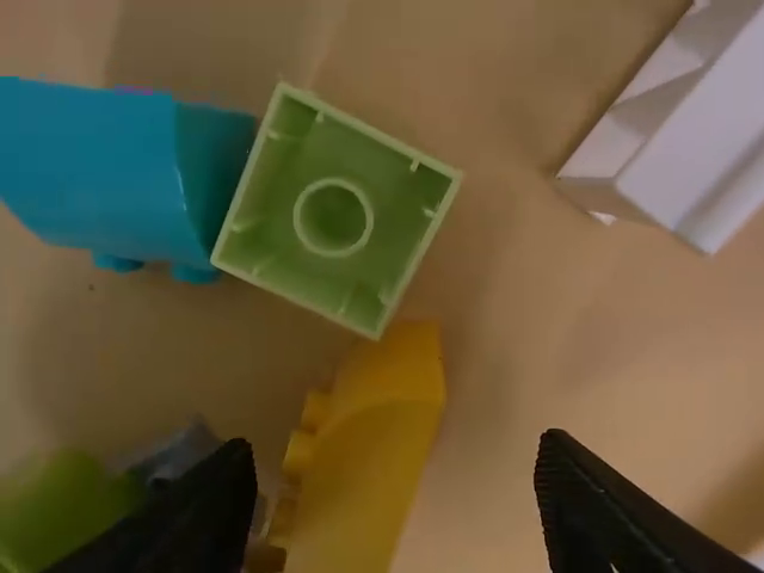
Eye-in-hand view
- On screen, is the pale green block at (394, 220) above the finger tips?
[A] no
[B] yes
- B
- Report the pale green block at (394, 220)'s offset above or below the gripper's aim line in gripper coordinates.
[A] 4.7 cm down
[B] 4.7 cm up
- B
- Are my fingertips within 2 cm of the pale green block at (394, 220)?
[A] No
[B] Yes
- A
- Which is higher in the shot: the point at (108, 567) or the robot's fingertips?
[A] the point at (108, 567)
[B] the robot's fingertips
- B
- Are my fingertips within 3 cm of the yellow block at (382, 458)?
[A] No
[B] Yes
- B
